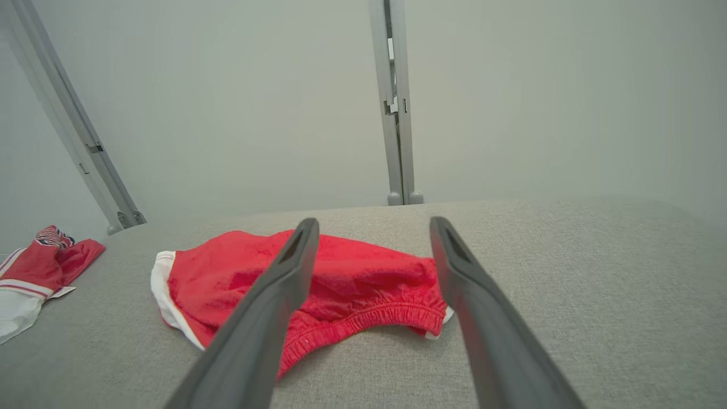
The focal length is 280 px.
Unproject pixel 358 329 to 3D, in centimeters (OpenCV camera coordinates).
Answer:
(-0.4, 11.3, 25.4)

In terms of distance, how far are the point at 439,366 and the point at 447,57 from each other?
649mm

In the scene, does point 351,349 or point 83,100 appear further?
point 83,100

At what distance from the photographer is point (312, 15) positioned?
0.660 m

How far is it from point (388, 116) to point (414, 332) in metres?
0.600

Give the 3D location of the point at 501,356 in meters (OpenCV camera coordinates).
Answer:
(0.030, 0.033, 0.060)

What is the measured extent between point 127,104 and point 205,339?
94.1 cm

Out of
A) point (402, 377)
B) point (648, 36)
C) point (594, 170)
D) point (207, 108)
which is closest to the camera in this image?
point (402, 377)

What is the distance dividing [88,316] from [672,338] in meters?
0.591

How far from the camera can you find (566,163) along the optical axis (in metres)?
0.702

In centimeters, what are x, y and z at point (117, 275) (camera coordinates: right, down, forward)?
(-36.2, 10.4, 40.2)

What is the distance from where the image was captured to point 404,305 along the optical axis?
236mm

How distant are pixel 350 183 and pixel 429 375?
2.169ft

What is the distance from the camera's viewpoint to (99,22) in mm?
737

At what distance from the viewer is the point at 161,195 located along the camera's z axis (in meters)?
0.976

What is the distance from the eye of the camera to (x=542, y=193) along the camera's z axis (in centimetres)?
74.4

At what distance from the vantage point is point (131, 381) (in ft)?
0.802

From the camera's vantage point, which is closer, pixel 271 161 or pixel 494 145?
pixel 494 145

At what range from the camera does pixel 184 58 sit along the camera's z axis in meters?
0.751

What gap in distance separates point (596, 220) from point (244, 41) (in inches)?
32.66

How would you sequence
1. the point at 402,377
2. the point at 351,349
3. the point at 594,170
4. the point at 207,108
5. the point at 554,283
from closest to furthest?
the point at 402,377 → the point at 351,349 → the point at 554,283 → the point at 594,170 → the point at 207,108

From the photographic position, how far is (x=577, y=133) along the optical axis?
2.183 ft

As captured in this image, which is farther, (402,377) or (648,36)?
(648,36)
